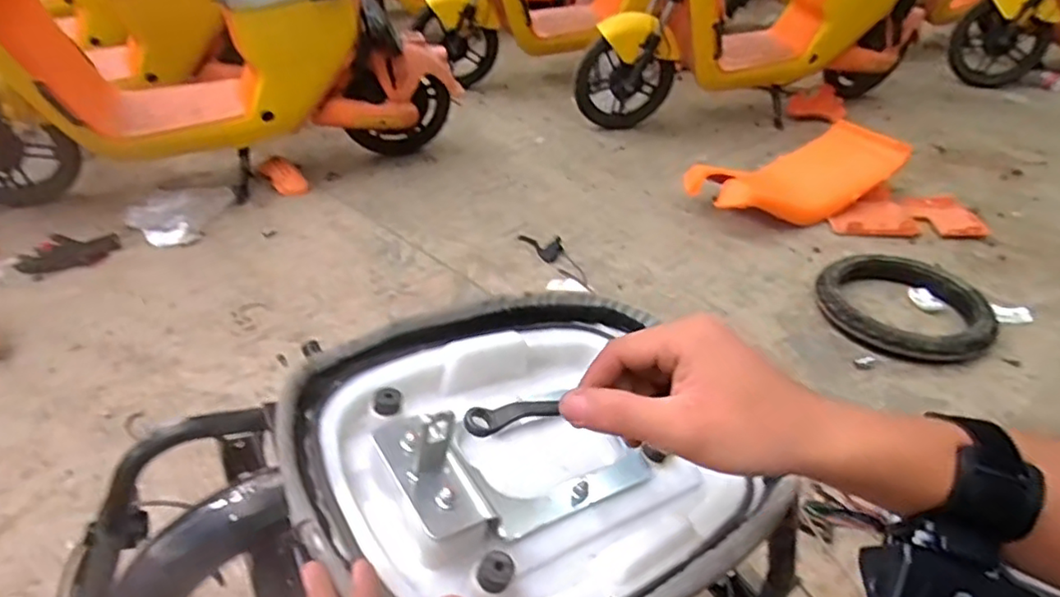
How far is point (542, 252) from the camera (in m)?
1.636
